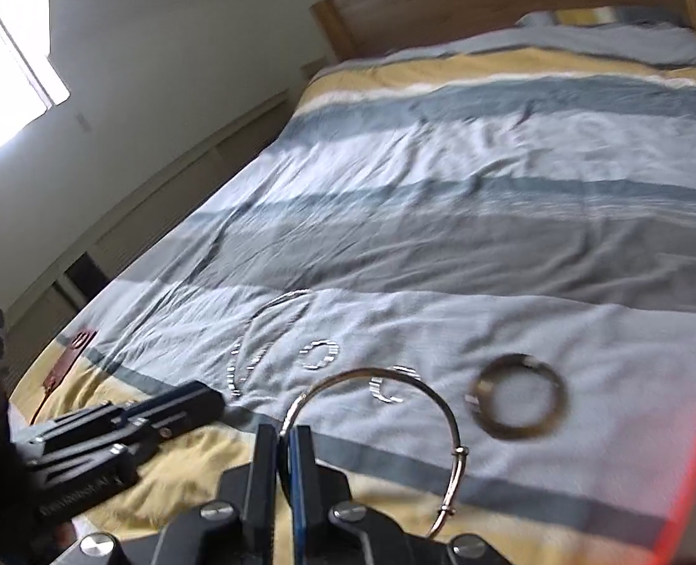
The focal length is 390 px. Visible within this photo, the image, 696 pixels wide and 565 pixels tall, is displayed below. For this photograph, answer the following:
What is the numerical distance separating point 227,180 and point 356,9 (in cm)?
107.4

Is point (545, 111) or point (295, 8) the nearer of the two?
point (545, 111)

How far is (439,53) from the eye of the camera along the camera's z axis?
1.236 metres

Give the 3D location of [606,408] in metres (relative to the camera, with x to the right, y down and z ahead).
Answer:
(0.198, 0.083, 0.232)

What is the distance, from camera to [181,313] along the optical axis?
56.0 cm

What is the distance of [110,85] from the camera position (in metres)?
1.248

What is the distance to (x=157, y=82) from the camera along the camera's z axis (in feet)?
4.677

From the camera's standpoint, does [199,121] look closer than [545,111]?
No

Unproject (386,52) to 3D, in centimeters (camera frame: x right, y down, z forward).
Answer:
(22.4, -110.1, 161.3)

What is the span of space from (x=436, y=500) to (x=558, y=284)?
236 millimetres

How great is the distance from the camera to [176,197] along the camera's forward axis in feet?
5.110

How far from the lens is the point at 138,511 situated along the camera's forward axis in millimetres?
290

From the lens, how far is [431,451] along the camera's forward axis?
0.857 ft

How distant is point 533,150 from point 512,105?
29.6cm

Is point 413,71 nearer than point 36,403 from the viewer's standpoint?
No

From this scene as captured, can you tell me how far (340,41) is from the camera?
1.668 metres

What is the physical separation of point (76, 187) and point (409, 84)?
1.272 metres
